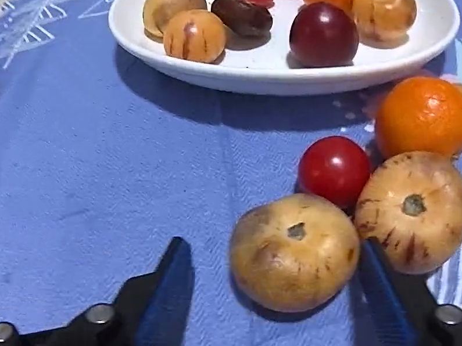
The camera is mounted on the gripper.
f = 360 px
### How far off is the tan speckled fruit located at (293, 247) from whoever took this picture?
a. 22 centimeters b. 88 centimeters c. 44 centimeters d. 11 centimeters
d

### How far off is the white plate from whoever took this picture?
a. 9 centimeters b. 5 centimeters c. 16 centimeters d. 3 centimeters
c

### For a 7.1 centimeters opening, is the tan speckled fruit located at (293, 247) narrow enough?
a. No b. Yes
b

